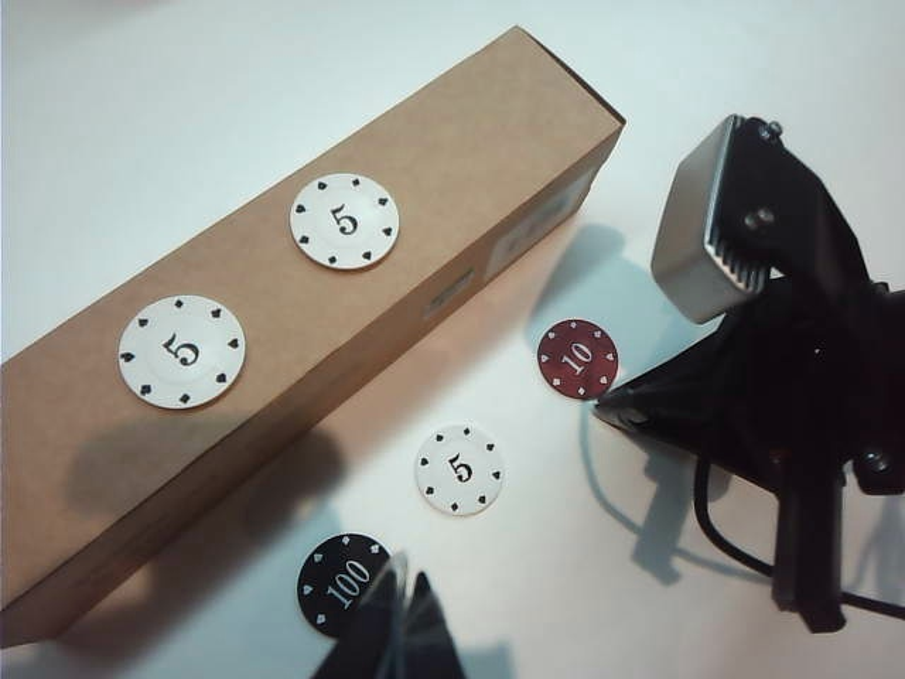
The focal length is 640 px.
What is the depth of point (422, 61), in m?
0.342
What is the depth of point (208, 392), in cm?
20.6
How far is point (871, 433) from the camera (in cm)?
20.3
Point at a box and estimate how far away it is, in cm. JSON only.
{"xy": [488, 156], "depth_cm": 25.1}
